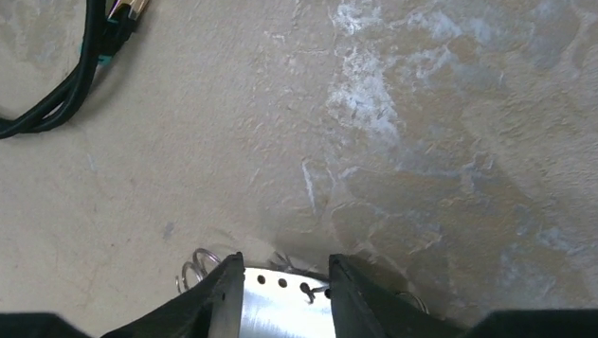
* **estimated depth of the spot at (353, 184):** 0.15 m.
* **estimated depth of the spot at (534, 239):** 0.13 m.
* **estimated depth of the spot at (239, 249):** 0.17 m.
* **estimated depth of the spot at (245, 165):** 0.16 m.
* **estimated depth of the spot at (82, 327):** 0.23 m.
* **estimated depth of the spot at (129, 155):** 0.19 m.
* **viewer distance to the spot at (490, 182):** 0.13 m.
